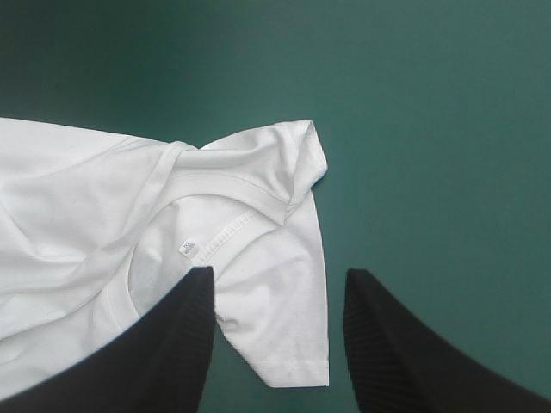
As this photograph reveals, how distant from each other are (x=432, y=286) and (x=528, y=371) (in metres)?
0.10

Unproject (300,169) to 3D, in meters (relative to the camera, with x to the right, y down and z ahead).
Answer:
(0.025, -0.017, 0.413)

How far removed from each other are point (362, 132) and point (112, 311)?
0.29 meters

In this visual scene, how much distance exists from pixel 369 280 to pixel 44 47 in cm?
47.4

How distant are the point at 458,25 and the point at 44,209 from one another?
453 mm

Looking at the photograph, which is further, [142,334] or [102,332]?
[102,332]

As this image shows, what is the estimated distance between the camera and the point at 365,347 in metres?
0.10

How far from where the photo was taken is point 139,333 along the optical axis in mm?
84

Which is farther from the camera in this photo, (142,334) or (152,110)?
(152,110)

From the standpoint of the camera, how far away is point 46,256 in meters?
0.40

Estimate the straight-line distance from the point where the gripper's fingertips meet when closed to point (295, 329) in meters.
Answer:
0.27

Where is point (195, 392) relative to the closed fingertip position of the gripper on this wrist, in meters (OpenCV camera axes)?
(-0.020, 0.016, -0.021)

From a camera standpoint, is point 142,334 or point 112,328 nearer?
point 142,334

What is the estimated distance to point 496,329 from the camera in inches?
14.54

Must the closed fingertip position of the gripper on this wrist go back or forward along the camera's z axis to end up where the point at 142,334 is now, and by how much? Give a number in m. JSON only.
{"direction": "back", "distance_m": 0.039}

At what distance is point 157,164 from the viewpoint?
418mm

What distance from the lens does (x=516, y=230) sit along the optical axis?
1.278 feet

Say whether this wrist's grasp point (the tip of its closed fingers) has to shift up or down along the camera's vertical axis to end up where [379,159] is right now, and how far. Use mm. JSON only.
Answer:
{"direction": "up", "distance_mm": 59}

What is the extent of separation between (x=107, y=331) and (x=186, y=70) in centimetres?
26.4

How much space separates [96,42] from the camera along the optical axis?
45.8cm

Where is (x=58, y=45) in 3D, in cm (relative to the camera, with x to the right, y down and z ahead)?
(-23.1, -15.1, 45.9)

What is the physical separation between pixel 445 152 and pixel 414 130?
0.04m

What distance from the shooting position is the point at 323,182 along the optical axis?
0.41 meters

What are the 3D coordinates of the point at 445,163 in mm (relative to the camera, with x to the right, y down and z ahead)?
(164, -22, 409)

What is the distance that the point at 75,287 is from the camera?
0.39 meters
